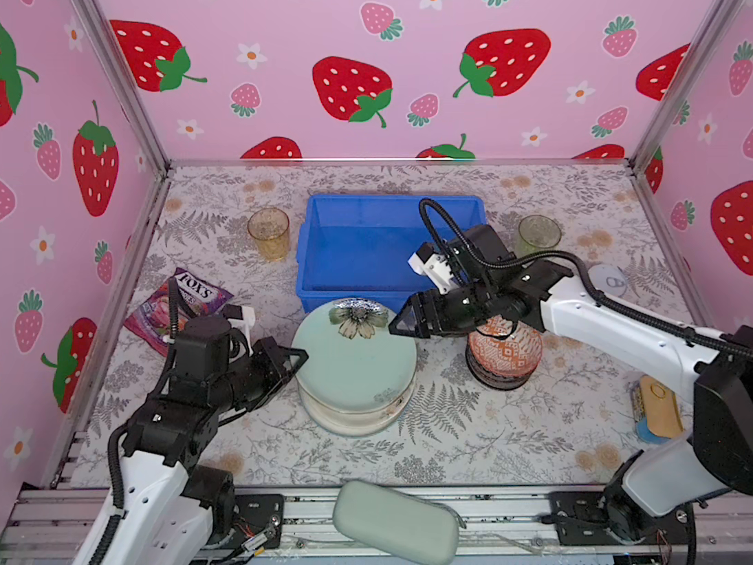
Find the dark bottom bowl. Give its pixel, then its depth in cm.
(492, 380), 81.5 cm
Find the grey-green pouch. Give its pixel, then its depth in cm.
(412, 526), 73.0 cm
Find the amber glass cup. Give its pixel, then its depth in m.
(270, 236), 0.977 m
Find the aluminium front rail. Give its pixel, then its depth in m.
(493, 523), 0.770 m
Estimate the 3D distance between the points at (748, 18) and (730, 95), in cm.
13.9
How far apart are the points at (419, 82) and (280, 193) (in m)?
0.41
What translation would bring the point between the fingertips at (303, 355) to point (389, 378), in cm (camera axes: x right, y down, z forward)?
13.4, 2.9, -2.1
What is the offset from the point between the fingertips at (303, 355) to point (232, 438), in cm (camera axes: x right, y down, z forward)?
-12.7, 15.4, 5.1
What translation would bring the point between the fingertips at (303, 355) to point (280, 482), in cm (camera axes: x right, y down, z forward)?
-3.7, 20.3, 0.9
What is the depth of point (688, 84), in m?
1.07
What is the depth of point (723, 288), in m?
0.97
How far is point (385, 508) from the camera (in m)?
0.74
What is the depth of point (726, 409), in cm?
42.9
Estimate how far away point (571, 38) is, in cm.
103.6
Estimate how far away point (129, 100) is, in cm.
109.4
